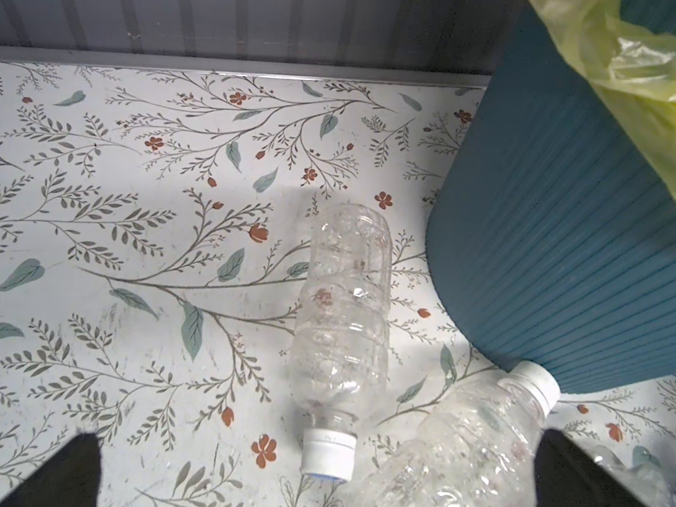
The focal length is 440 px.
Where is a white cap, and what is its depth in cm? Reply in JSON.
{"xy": [325, 446], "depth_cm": 24.6}
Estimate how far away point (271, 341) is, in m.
0.316
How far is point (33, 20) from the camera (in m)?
0.445
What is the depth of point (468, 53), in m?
0.516
